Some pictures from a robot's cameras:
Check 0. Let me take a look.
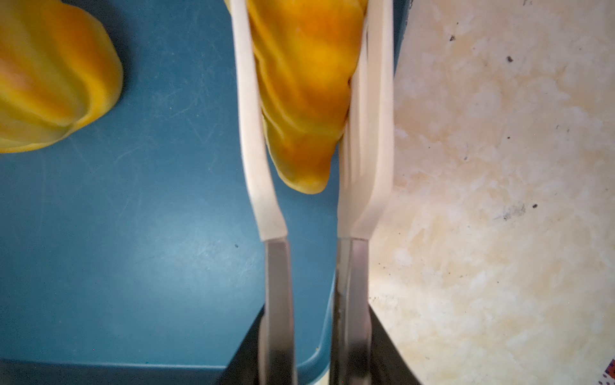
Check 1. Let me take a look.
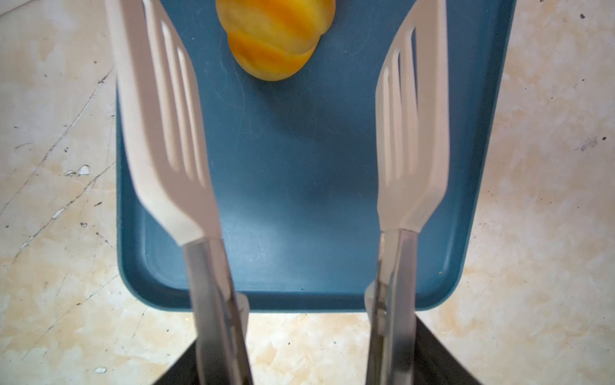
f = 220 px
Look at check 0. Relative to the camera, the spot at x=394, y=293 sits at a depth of 17.9cm.
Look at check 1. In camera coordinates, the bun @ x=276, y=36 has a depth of 11.0cm.
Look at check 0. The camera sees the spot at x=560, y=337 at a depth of 21.2cm.
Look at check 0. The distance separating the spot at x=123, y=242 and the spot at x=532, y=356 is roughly 37.0cm.
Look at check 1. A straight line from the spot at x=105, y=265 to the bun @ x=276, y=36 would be 18.6cm long.
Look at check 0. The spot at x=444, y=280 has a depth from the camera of 18.2cm.
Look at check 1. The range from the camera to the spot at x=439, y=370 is 5.5cm.
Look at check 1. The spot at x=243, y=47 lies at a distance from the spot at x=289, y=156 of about 6.9cm.
